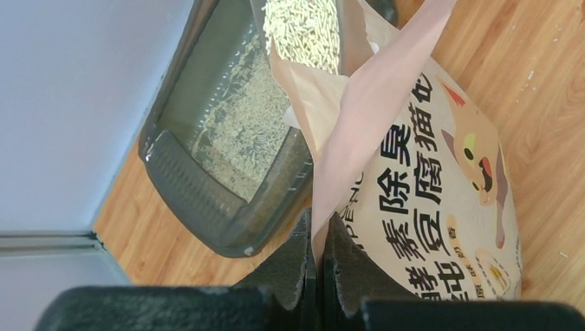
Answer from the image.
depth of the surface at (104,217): 69 cm
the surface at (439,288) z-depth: 17 cm
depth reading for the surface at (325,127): 14 cm
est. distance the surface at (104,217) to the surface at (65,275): 11 cm
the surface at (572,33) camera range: 33 cm
